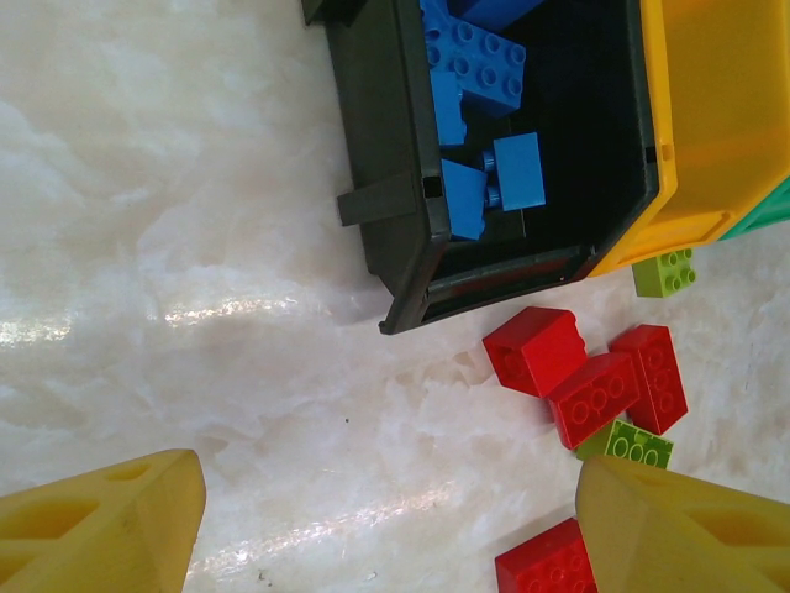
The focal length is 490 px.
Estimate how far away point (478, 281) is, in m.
0.215
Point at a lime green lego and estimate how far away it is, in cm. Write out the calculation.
Position in the image: (659, 277)
Endpoints: (635, 283), (692, 269)
Size in pixels = sqrt((692 - 635)^2 + (283 - 269)^2) = 59 px
True size ≈ 3.7 cm
Distance from the camera = focal length * true size / size in pixels = 490 * 3.7 / 59 = 30.7 cm
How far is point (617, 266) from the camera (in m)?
0.266
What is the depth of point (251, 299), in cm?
21.3
